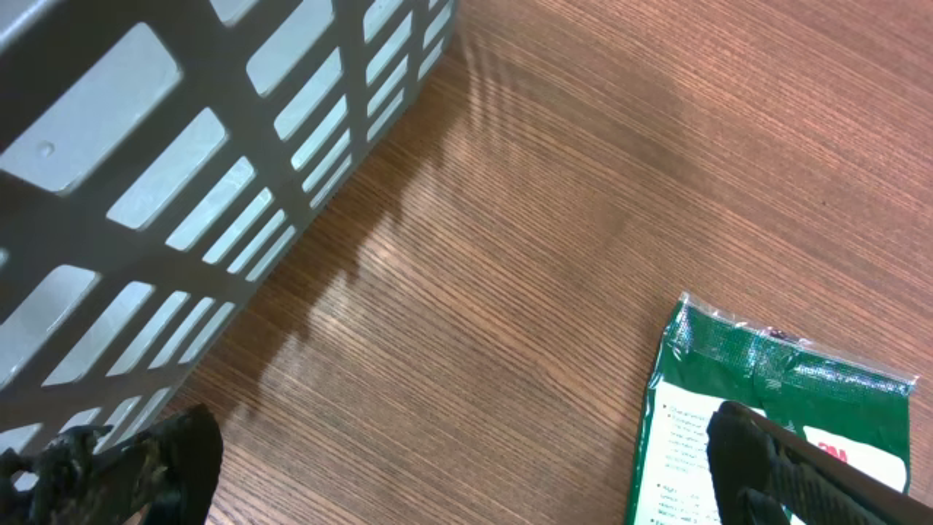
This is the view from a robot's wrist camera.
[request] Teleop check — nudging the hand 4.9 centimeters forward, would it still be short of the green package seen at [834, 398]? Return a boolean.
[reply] true
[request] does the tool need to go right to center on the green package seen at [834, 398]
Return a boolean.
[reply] true
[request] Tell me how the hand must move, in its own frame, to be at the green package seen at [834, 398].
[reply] 18.6 centimeters to the right, 9.4 centimeters down, 11.3 centimeters forward
